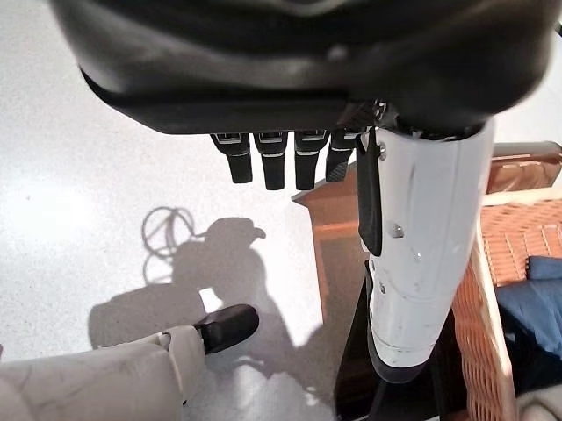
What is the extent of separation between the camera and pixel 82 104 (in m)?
0.606

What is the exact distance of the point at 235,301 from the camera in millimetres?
545

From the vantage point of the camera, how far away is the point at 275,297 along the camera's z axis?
56.4 cm

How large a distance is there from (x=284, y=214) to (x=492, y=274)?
41.0 cm

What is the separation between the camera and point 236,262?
56.7 cm

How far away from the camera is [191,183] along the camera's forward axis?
593 millimetres

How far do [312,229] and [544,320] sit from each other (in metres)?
0.434

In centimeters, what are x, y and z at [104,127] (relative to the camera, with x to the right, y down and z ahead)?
(-38.1, -16.2, 59.6)

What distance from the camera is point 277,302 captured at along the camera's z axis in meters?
0.563

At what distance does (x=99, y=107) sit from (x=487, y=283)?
72.8 cm

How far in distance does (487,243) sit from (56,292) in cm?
64.8

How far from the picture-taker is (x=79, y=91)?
61.5 centimetres

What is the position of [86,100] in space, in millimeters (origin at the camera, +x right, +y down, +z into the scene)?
(-429, -224, 610)

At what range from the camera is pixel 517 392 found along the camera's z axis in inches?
8.90

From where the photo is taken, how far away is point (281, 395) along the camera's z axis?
20.25 inches

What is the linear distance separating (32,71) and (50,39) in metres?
0.094

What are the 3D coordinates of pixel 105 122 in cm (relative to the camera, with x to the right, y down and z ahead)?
(-38.1, -17.4, 60.0)

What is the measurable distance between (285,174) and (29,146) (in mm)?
518
